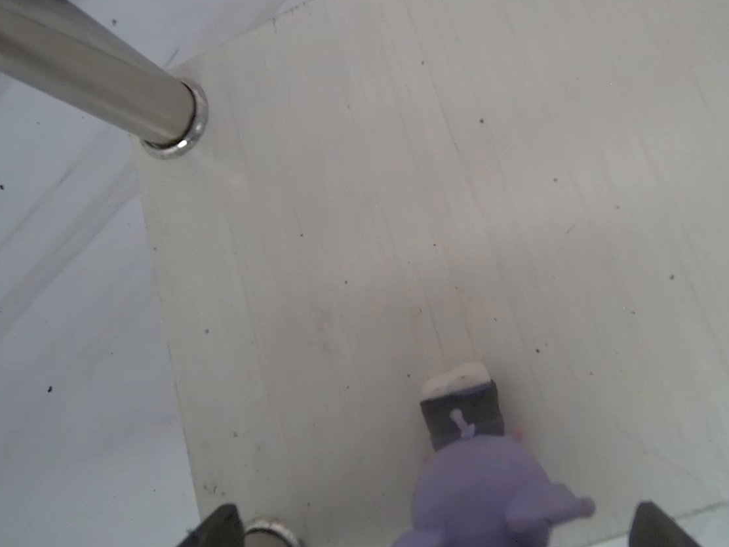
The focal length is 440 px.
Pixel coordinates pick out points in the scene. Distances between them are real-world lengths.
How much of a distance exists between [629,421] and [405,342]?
0.233 ft

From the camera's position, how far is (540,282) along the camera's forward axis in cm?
13.1

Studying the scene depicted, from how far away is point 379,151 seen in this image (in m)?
0.157

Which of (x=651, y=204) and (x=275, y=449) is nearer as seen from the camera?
(x=651, y=204)

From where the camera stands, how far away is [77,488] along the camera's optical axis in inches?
10.32

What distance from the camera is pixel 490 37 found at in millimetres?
149

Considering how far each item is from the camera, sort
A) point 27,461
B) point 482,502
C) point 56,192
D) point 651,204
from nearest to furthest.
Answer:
point 482,502 < point 651,204 < point 27,461 < point 56,192

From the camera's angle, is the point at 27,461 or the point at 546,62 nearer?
the point at 546,62

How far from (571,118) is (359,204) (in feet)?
0.249

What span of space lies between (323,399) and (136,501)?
15.7 centimetres

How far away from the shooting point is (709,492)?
10.7 centimetres

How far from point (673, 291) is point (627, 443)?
0.044 meters

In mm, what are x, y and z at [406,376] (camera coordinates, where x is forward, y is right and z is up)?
(142, 14, -31)

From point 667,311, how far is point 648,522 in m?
0.062

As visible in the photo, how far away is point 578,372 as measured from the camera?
0.124 metres

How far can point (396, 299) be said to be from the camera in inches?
5.80

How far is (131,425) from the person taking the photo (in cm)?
25.6

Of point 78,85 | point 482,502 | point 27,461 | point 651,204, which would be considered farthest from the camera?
point 27,461

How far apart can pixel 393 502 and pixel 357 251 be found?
77mm

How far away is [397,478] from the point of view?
0.138 meters

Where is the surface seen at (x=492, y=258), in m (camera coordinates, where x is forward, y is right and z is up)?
(0.138, 0.042, 0.005)

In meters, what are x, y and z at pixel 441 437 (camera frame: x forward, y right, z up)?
(0.122, 0.022, -0.043)
